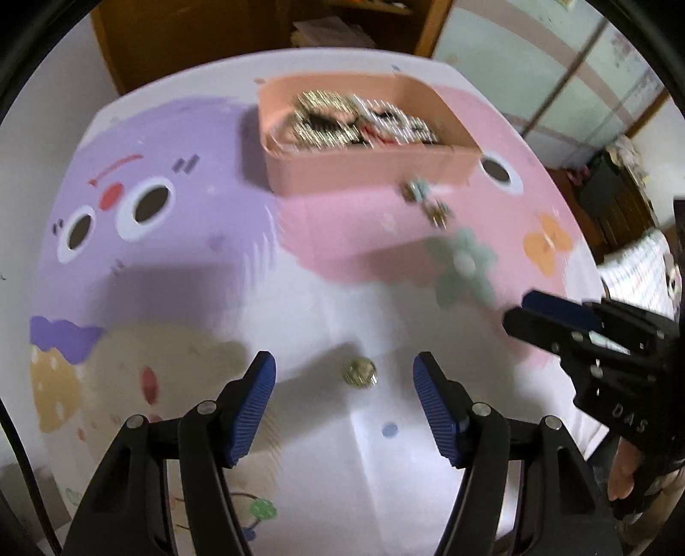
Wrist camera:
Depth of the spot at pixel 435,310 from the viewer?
~179 mm.
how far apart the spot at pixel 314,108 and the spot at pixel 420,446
~283 mm.
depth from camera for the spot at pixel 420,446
~147 mm.
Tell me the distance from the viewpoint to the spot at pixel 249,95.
~237 mm.
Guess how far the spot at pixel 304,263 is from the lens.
~179 mm.
